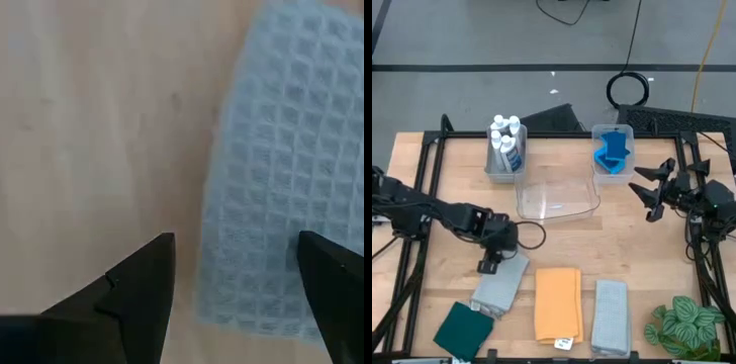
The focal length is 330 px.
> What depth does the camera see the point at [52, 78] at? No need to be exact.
12 centimetres
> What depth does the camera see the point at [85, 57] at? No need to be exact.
12 centimetres
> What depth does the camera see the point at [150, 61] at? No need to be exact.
12 centimetres
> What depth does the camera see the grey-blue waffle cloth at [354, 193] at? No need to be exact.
11 centimetres
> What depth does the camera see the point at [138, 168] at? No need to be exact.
12 centimetres
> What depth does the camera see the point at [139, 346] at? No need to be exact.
7 centimetres
